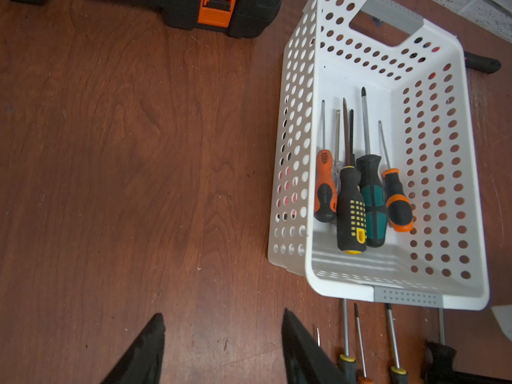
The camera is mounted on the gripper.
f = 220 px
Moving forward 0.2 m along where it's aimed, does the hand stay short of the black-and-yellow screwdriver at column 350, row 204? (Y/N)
N

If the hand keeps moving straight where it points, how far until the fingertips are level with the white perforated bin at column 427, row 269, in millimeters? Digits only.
131

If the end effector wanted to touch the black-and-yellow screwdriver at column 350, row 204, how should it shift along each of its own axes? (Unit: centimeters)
14.0 to the right, 2.4 down, 14.5 forward

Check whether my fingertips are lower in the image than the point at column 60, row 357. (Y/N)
N

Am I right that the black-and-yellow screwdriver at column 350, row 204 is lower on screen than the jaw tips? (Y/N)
N

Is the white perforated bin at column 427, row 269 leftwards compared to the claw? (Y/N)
N

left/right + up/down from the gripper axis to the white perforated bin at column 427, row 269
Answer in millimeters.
246 to the right, 100 down

